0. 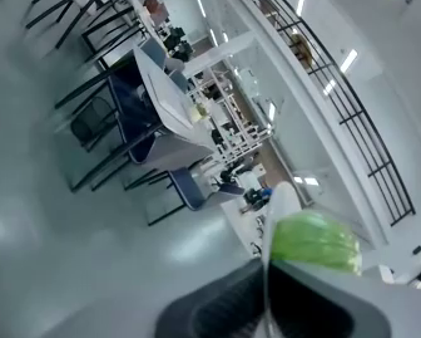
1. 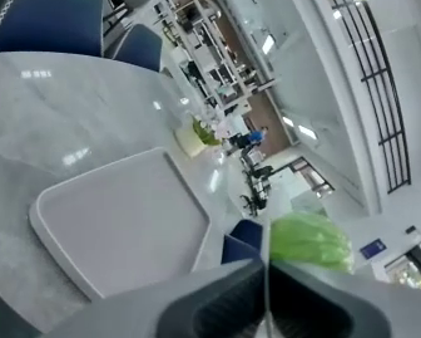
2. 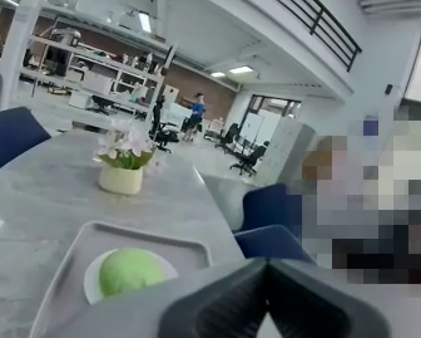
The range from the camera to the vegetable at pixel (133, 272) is 0.25 m.
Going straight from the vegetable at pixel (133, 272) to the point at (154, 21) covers 4.87 m.
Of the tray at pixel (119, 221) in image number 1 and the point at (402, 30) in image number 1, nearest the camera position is the tray at pixel (119, 221) in image number 1.
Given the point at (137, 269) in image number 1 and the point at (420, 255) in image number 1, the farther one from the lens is the point at (420, 255) in image number 1.
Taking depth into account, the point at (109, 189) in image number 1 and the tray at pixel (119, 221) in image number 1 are 0.06 m apart.
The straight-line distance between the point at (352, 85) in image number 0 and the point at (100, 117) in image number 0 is 4.67 m.
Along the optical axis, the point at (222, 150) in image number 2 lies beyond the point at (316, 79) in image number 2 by 2.90 m.
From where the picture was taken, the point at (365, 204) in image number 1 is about 3.10 m away.
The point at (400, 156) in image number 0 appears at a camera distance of 2.88 m.
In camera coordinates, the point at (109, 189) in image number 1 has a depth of 0.34 m.
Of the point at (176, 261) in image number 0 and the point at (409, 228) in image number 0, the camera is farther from the point at (409, 228) in image number 0.
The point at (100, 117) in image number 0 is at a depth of 1.29 m.
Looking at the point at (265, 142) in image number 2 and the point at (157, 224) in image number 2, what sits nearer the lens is the point at (157, 224) in image number 2.
